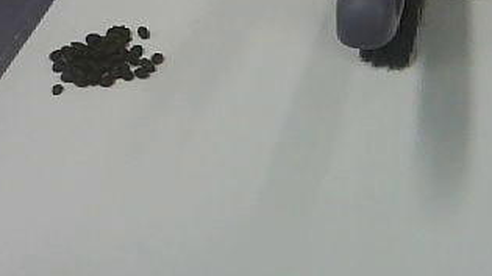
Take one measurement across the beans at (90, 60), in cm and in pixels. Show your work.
Real size ≈ 6.1 cm
Opposite edges: (52, 69), (145, 48)
Apparent size = √((145 − 52)² + (69 − 48)²) = 95 px
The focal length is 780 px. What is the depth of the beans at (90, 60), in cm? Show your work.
Distance from the camera = focal length × real size ÷ apparent size = 780 × 6.1 ÷ 95 = 50.1 cm
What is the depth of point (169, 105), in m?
0.49
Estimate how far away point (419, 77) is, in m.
0.50
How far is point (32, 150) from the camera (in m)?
0.47
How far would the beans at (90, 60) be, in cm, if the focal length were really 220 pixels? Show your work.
Distance from the camera = focal length × real size ÷ apparent size = 220 × 6.1 ÷ 95 = 14.1 cm
